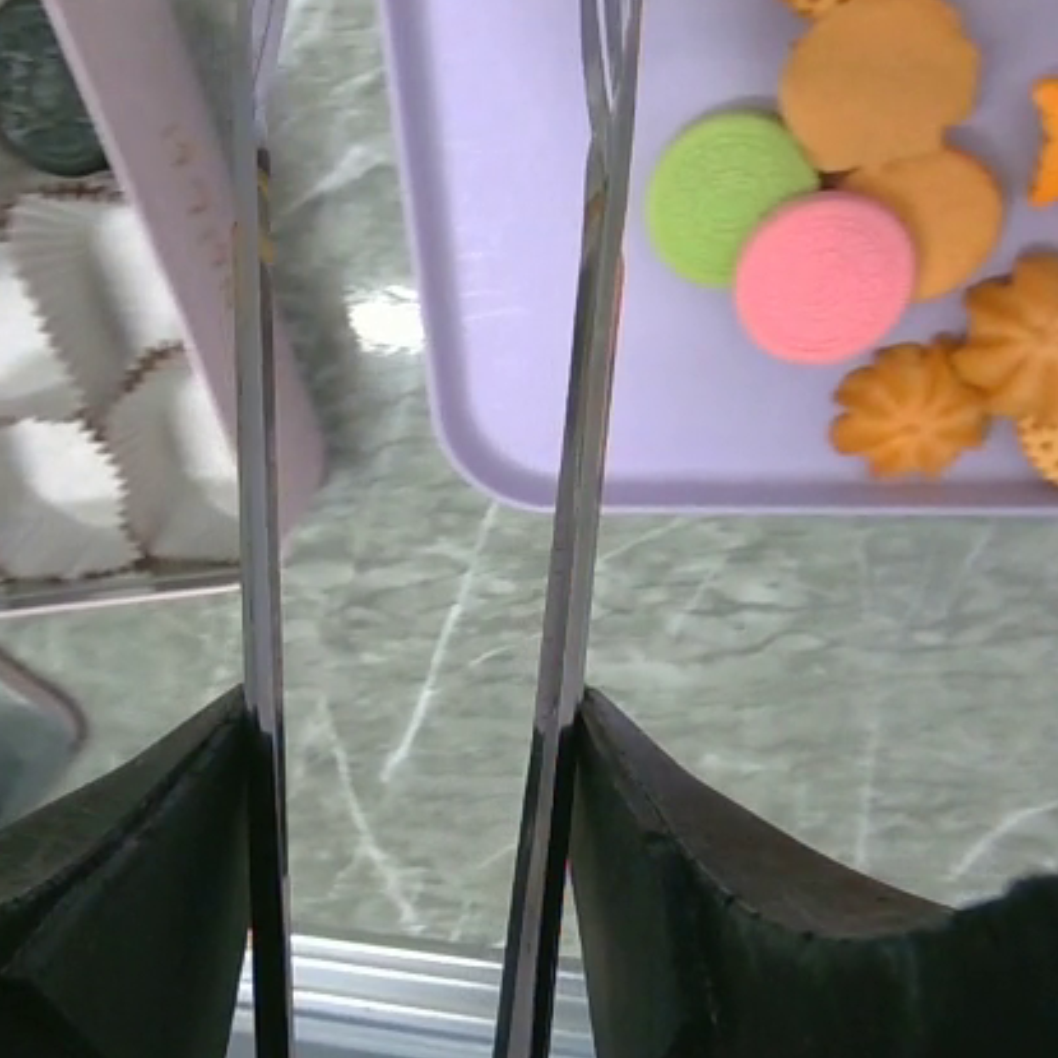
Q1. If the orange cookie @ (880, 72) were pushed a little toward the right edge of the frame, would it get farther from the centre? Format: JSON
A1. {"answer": "yes"}

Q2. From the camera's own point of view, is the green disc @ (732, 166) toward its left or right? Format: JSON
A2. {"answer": "right"}

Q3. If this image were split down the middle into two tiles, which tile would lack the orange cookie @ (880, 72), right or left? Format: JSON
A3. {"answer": "left"}

